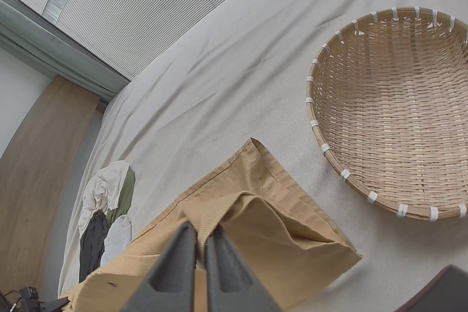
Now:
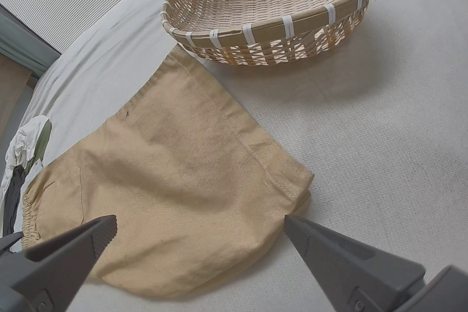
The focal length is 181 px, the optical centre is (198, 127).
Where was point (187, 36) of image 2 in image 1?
[366, 194]
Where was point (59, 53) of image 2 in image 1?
[128, 80]
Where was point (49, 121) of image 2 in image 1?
[131, 169]
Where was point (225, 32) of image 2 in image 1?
[409, 209]
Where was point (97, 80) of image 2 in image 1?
[191, 142]
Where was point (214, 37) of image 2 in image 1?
[397, 210]
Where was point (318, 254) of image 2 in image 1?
on the gripper
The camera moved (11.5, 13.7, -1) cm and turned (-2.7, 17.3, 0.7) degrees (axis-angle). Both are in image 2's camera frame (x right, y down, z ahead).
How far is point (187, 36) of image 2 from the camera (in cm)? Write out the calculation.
In image 1: (366, 194)
Lens distortion: too large to triangulate
Depth by eye ≈ 16.6 cm
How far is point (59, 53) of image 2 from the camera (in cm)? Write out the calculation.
In image 1: (128, 80)
Lens distortion: too large to triangulate
Depth by eye ≈ 108.4 cm
